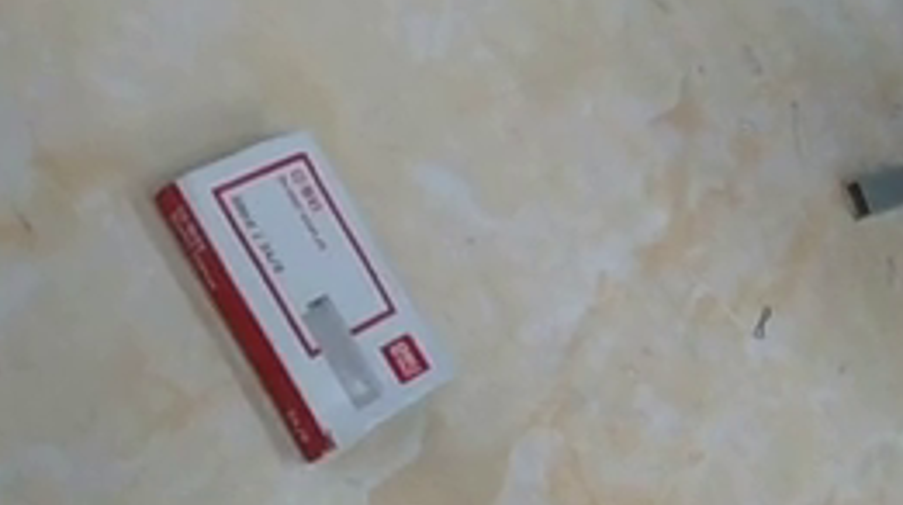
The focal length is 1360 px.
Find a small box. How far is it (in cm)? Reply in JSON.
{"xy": [330, 330], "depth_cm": 30.2}
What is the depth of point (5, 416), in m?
0.268
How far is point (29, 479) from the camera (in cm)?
26.7
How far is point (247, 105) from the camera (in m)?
0.320
